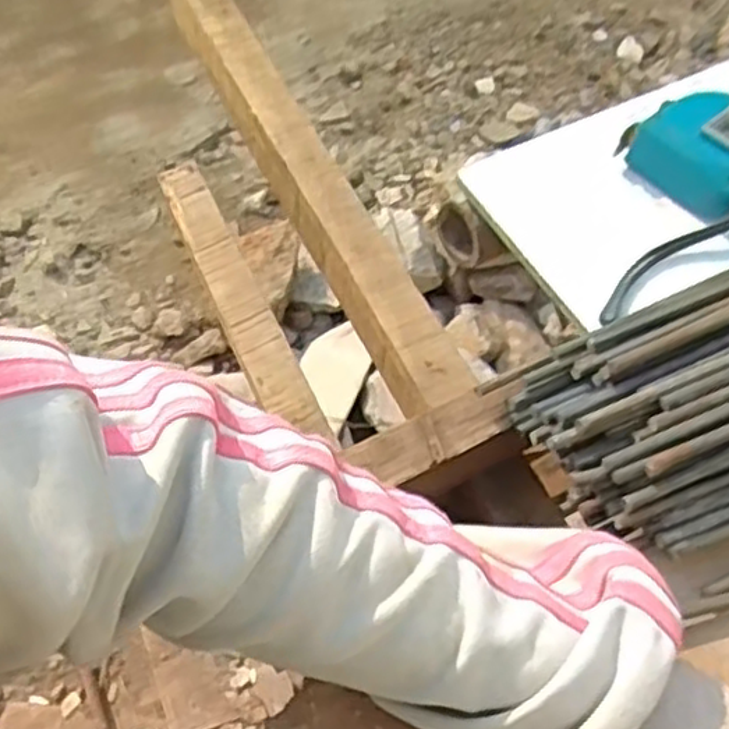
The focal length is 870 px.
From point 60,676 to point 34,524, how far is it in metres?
1.275

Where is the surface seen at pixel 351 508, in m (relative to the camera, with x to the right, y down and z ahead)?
(-0.005, 0.052, 0.312)

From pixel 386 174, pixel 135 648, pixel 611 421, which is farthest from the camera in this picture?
pixel 386 174

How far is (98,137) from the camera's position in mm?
2087

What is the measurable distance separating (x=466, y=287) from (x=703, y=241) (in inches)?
46.97

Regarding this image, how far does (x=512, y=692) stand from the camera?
0.315 m

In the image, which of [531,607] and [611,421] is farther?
[611,421]

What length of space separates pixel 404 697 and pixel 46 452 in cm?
17.4

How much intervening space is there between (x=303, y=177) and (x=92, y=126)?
161.9 centimetres

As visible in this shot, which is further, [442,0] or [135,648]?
[442,0]

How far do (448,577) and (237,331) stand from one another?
32.0 centimetres

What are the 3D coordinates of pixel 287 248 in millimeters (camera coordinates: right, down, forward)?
(-154, -229, 1736)

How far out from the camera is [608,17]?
239.5cm

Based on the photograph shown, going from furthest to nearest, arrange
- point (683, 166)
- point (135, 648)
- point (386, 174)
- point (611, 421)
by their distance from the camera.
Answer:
point (386, 174), point (135, 648), point (683, 166), point (611, 421)

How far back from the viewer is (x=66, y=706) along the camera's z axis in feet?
4.388

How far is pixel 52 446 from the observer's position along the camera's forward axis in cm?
24.1

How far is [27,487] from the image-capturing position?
0.239 metres

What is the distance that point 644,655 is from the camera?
31.3cm

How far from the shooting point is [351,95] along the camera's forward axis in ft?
7.314

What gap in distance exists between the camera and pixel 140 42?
231.6 centimetres

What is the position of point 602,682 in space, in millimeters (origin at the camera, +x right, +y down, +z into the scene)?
(85, 114, 312)

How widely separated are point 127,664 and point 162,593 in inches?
47.41

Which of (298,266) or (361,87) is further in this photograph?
(361,87)
